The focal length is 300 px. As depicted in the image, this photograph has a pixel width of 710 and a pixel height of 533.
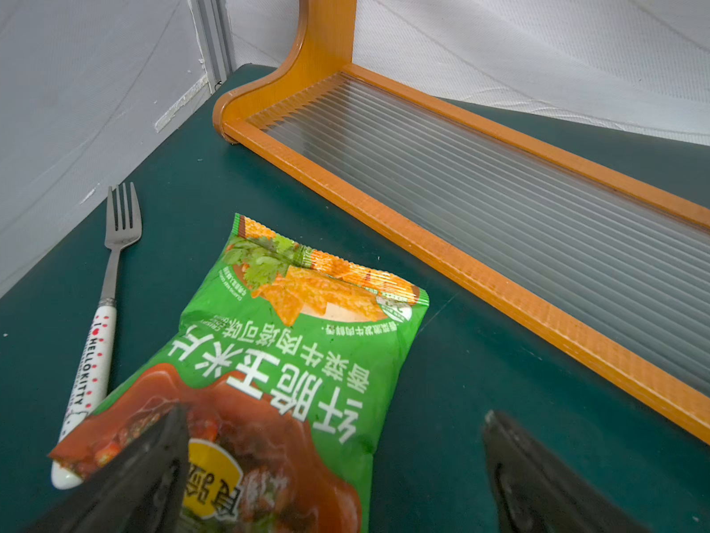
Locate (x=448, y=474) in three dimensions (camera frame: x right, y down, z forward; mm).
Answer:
(43, 90, 144)

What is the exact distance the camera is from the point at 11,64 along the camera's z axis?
191mm

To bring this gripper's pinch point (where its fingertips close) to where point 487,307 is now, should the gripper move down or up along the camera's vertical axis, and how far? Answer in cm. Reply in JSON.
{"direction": "up", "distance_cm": 2.3}

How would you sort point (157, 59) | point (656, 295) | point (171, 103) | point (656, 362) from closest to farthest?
point (656, 362) < point (656, 295) < point (157, 59) < point (171, 103)

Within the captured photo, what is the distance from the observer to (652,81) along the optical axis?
33.6cm

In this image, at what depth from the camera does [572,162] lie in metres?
0.287

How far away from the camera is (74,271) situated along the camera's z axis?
7.27 inches

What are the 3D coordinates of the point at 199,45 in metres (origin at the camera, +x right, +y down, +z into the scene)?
(-0.204, -0.270, 0.371)

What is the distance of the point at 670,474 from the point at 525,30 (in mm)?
380

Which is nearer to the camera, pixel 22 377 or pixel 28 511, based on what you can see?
pixel 28 511

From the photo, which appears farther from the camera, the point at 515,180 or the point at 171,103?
the point at 171,103

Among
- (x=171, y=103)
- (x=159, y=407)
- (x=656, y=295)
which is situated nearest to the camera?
(x=159, y=407)

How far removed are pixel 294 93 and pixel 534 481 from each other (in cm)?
34.2

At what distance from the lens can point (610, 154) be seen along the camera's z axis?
335 millimetres

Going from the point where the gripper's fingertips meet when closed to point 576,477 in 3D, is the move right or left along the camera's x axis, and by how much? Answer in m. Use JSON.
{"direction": "right", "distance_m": 0.055}

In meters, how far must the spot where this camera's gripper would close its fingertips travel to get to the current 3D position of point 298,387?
0.029

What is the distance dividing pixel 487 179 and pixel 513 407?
0.188 meters

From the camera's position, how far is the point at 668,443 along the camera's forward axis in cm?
16.3

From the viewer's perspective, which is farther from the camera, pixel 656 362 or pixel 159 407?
pixel 656 362

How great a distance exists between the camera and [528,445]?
0.081 meters

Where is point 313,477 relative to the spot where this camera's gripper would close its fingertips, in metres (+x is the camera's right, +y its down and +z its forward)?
(-0.009, 0.021, 0.008)

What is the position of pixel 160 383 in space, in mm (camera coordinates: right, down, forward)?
(-79, 44, 117)

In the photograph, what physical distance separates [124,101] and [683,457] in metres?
0.480

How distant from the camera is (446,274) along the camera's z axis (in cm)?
19.2

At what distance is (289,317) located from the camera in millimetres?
142

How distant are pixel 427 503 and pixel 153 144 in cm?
39.9

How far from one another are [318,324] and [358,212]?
0.097m
